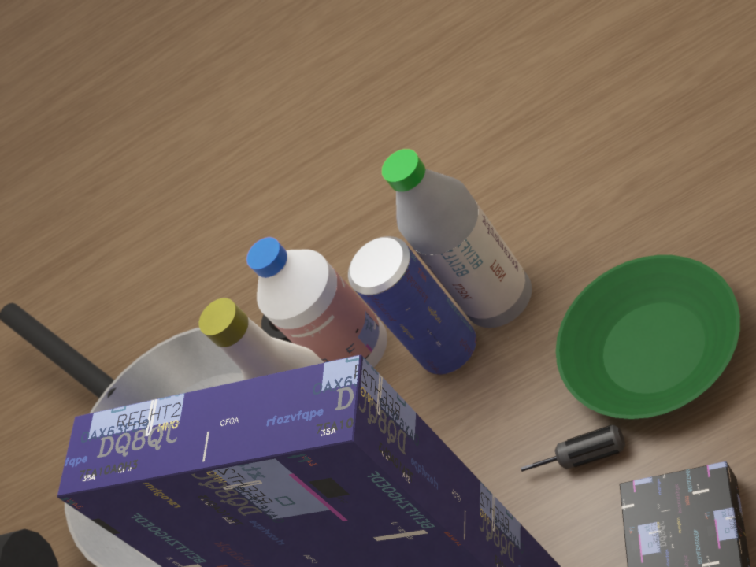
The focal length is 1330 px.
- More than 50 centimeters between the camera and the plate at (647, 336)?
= yes
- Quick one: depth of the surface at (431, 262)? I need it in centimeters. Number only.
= 103.5
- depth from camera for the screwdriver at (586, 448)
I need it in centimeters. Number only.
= 97.1
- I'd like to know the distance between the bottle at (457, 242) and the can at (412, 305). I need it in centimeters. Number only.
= 5.9
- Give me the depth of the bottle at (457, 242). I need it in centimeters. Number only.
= 101.2
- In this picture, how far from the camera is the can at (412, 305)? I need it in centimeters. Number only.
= 101.9
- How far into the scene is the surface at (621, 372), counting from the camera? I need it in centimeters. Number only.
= 101.2
